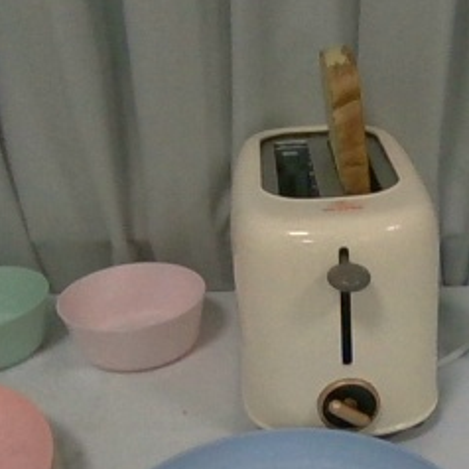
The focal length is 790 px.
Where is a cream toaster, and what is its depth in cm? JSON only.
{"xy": [337, 272], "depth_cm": 44.7}
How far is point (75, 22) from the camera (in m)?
0.572
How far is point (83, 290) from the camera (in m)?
0.652
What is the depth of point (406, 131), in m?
0.613
